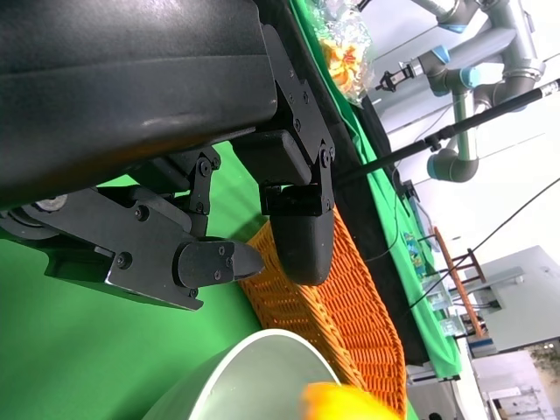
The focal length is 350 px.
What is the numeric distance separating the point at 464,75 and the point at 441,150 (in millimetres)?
363

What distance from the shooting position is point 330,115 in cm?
83.5

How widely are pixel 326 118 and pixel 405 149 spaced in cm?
20.0

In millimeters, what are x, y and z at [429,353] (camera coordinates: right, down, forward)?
(397, 397, 945)

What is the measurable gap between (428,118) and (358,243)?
1.204m

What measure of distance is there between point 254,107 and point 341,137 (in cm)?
76.9

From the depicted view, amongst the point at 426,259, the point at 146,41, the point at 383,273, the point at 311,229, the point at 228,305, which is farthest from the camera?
the point at 426,259

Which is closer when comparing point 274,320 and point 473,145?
point 274,320

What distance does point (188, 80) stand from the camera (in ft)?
0.253

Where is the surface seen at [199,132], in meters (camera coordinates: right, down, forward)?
(-0.021, -0.019, 0.083)

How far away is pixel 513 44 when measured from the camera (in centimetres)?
139.9

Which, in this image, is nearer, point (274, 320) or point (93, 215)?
point (93, 215)

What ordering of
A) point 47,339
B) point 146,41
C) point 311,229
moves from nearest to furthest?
point 146,41 → point 311,229 → point 47,339

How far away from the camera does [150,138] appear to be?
0.071m

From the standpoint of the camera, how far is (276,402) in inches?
10.36

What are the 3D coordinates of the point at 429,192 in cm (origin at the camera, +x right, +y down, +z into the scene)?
(84.4, -11.0, 202.4)

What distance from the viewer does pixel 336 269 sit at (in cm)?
47.3

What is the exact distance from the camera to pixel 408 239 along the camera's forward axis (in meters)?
1.016

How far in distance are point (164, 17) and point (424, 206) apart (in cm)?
215.7

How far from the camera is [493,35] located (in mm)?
1400

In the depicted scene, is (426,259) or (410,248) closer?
(410,248)

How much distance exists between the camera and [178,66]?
7.4 centimetres

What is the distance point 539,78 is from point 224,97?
1801 mm
